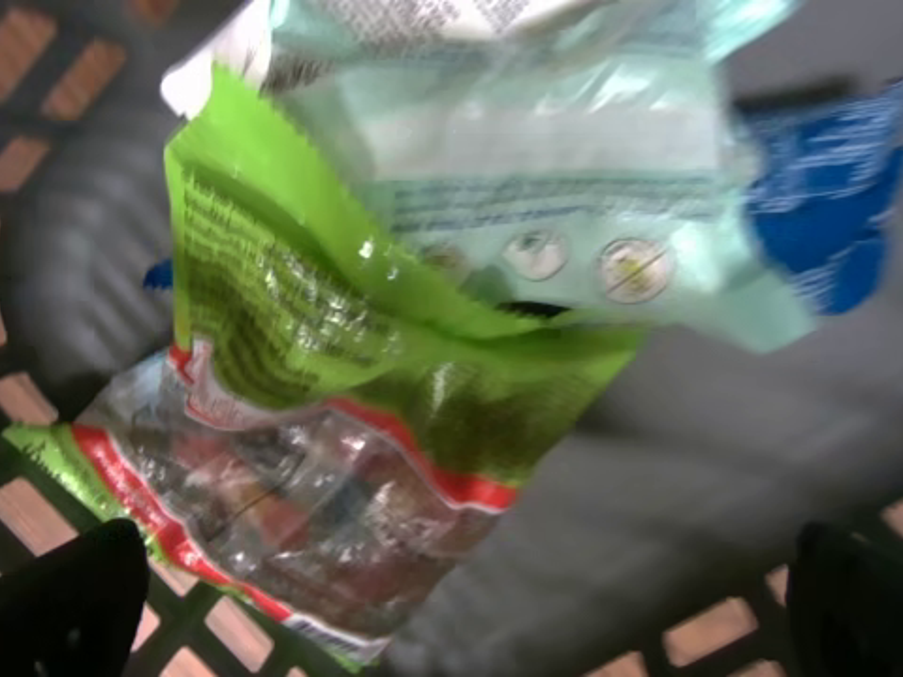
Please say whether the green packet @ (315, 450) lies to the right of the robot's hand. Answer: nope
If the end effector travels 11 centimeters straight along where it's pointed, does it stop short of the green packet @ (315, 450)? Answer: nope
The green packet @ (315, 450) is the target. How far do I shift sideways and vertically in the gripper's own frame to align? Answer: 3.7 centimeters to the left, then 2.6 centimeters down
